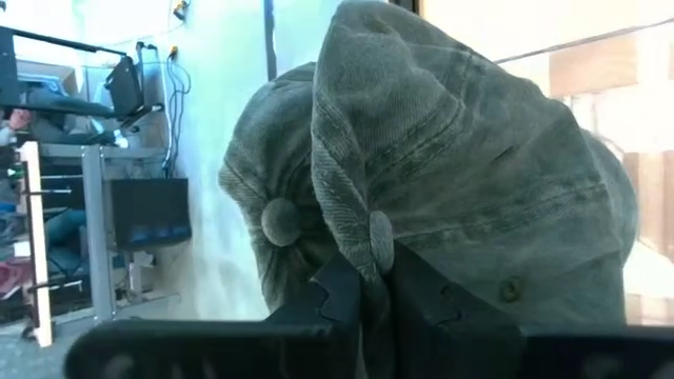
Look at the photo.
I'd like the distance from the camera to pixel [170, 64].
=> 2.51 meters
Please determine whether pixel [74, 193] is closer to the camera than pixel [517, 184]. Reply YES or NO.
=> NO
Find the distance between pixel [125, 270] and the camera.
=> 2.71 meters
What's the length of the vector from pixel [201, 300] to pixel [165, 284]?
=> 0.64 meters
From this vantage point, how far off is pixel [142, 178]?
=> 2.29 meters
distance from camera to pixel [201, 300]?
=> 2.51 meters
